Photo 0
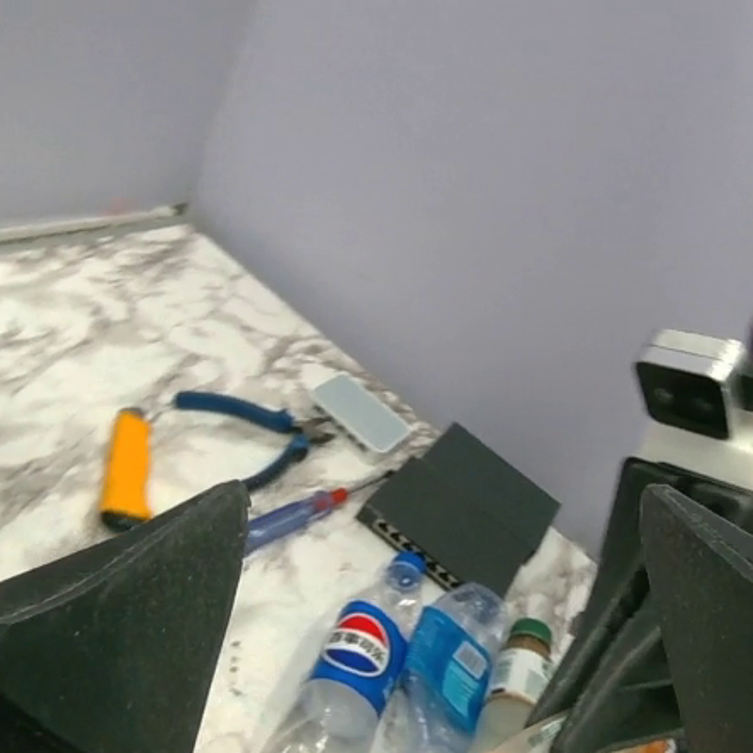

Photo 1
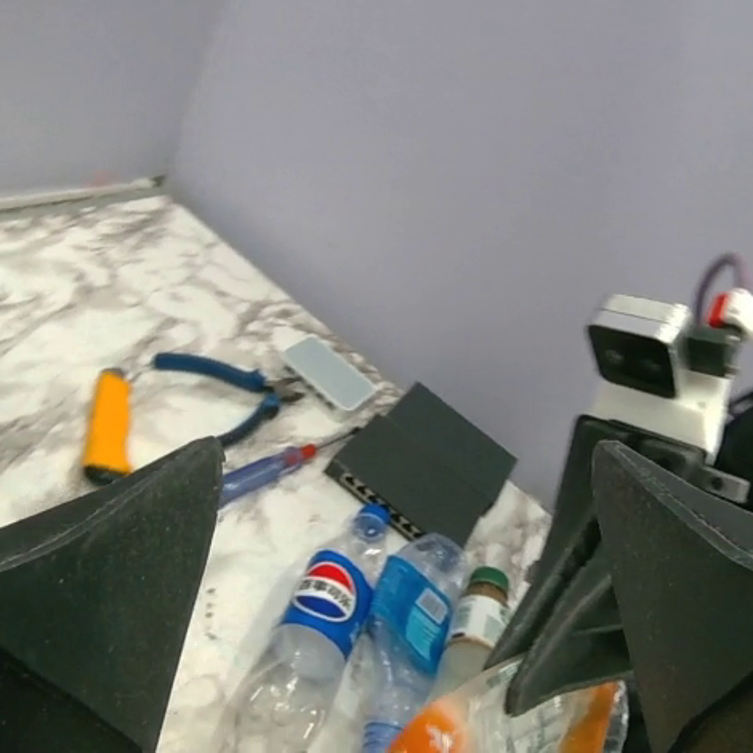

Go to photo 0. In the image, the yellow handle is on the left.
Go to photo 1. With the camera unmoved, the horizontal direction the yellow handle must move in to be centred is right.
